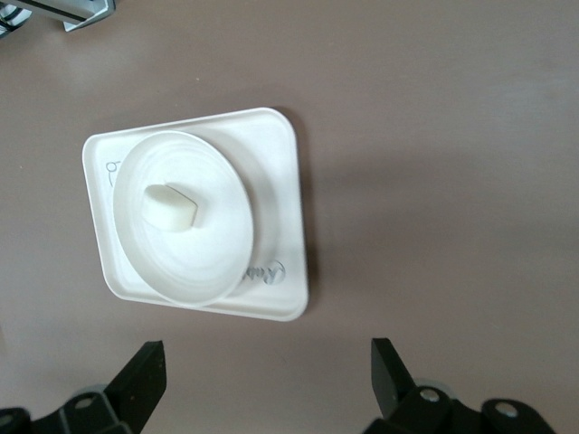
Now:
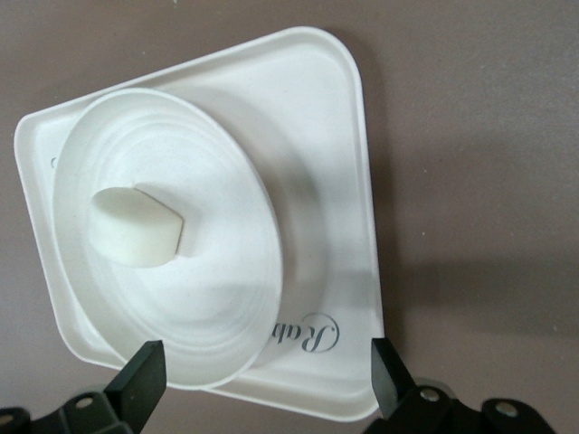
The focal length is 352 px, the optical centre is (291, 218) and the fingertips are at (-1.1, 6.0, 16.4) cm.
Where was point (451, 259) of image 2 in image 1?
[341, 229]
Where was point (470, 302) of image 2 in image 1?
[356, 251]
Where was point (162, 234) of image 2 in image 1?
[184, 213]
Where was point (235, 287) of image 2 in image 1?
[226, 246]
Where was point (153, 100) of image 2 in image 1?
[181, 136]
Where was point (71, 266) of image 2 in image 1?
[122, 233]
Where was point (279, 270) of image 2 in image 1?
[252, 236]
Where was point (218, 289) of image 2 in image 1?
[215, 248]
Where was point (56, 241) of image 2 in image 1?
[112, 217]
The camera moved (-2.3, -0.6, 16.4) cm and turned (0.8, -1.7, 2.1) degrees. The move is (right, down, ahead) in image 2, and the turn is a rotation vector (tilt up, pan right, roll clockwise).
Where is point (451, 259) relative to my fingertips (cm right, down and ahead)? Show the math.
Match in image 1: (341, 229)
Lens distortion: small
Without the rotation = (341, 229) rotated by (-0.8, 1.7, -2.1) degrees = (352, 232)
Disparity in x = 352 - 451 = -99 px
Pixels from centre = 352 - 291 = 61 px
Depth = (focal length * move right - pixels from centre * move ahead) / disparity = (352 * (-2.3) - 61 * 16.4) / (-99) = (-809.6 - 1000.4) / (-99) = -1810 / (-99) = 18.3 cm
Right of the camera = (x - centre x) * depth / focal length = (451 - 291) * 18.3 / 352 = 8.3 cm
Down from the camera = (y - centre y) * depth / focal length = (259 - 218) * 18.3 / 352 = 2.1 cm
From the fingertips = (right, down, depth) - fingertips = (8.3, 2.1, 18.3) - (-1.1, 6.0, 16.4) = (9.4, -3.9, 1.9) cm
Between the fingers? no
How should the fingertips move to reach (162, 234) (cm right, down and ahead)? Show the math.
Match in image 1: (184, 213)
Lens distortion: small
Without the rotation = (184, 213) rotated by (-0.8, 1.7, -2.1) degrees = (195, 222)
Disparity in x = 195 - 162 = 33 px
Pixels from centre = 195 - 291 = -96 px
Depth = (focal length * move right - pixels from centre * move ahead) / disparity = (352 * (-2.3) - (-96) * 16.4) / 33 = (-809.6 - (-1574.4)) / 33 = 764.8 / 33 = 23.2 cm
Right of the camera = (x - centre x) * depth / focal length = (162 - 291) * 23.2 / 352 = -8.5 cm
Down from the camera = (y - centre y) * depth / focal length = (234 - 218) * 23.2 / 352 = 1.1 cm
From the fingertips = (right, down, depth) - fingertips = (-8.5, 1.1, 23.2) - (-1.1, 6.0, 16.4) = (-7.4, -4.9, 6.8) cm
Between the fingers? no
